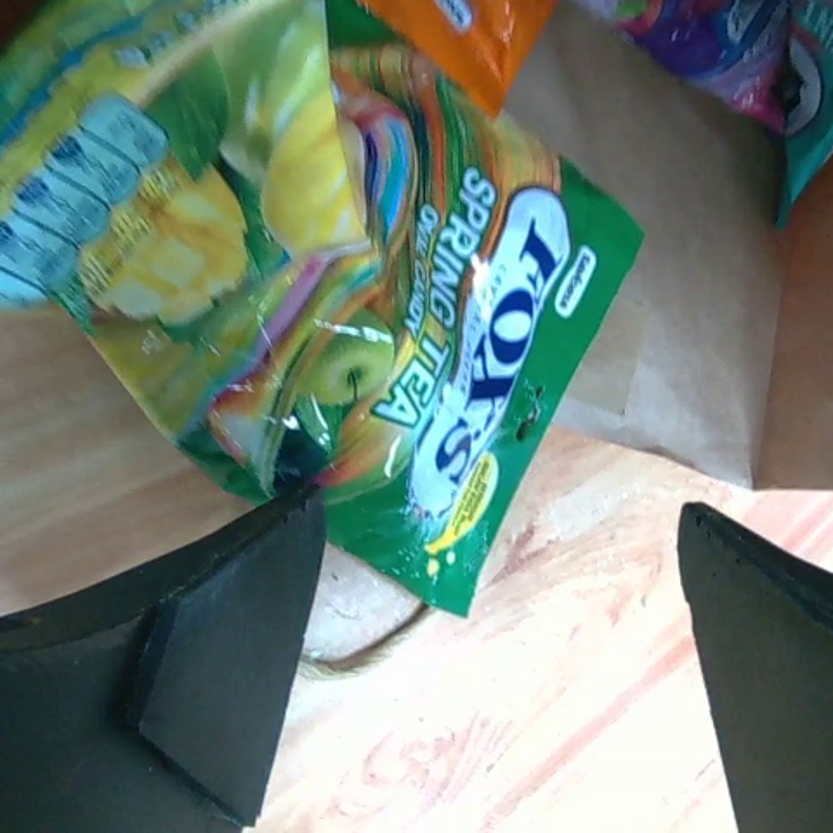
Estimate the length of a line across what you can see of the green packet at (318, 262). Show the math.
Physical size ≈ 14.8 cm
Edge pixels: (4, 60), (553, 413)
Size in pixels = √((553 - 4)² + (413 - 60)²) = 653 px
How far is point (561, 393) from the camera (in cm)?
21.1
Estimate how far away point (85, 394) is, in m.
0.15
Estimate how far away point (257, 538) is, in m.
0.11
